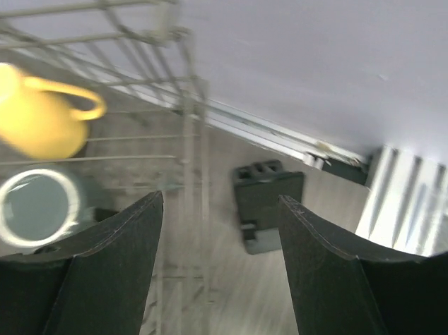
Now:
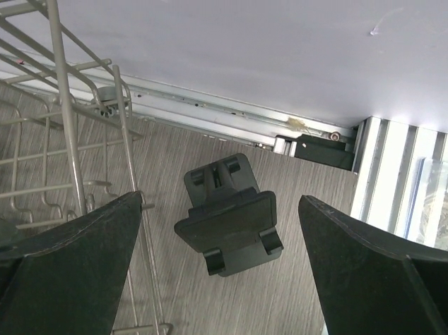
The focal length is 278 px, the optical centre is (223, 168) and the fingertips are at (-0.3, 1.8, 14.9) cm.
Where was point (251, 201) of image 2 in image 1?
[286, 176]
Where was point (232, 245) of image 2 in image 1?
[265, 221]
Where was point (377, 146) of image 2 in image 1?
[387, 170]
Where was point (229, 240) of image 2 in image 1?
[265, 213]
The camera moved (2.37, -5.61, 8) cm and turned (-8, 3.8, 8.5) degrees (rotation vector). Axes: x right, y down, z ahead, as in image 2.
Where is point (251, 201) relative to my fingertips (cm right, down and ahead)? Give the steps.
In image 1: (286, 176)
Lens distortion: small
Corrected for the turn = (286, 176) rotated by (8, -3.8, -8.5) degrees = (265, 129)
Shift in y = 129 - 201 = -72 px
Pixels from centre = 129 - 168 = -39 px
Depth = (focal length * move down - pixels from centre * move ahead) / shift = (278 * (-5.61) - (-39) * 8) / (-72) = (-1559.58 - (-312)) / (-72) = -1247.58 / (-72) = 17.3 cm
Right of the camera = (x - centre x) * depth / focal length = (251 - 223) * 17.3 / 278 = 1.7 cm
Down from the camera = (y - centre y) * depth / focal length = (201 - 168) * 17.3 / 278 = 2.1 cm
Offset = (right, down, depth) - fingertips = (1.7, 2.1, 17.3) - (-0.3, 1.8, 14.9) = (2.0, 0.3, 2.4) cm
Between the fingers? no
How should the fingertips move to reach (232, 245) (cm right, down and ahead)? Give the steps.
In image 1: (265, 221)
Lens distortion: small
Corrected for the turn = (265, 221) rotated by (8, -3.8, -8.5) degrees = (250, 176)
Shift in y = 176 - 245 = -69 px
Pixels from centre = 176 - 168 = 8 px
Depth = (focal length * move down - pixels from centre * move ahead) / shift = (278 * (-5.61) - 8 * 8) / (-69) = (-1559.58 - 64) / (-69) = -1623.58 / (-69) = 23.5 cm
Right of the camera = (x - centre x) * depth / focal length = (232 - 223) * 23.5 / 278 = 0.8 cm
Down from the camera = (y - centre y) * depth / focal length = (245 - 168) * 23.5 / 278 = 6.5 cm
Offset = (right, down, depth) - fingertips = (0.8, 6.5, 23.5) - (-0.3, 1.8, 14.9) = (1.1, 4.7, 8.6) cm
Between the fingers? no
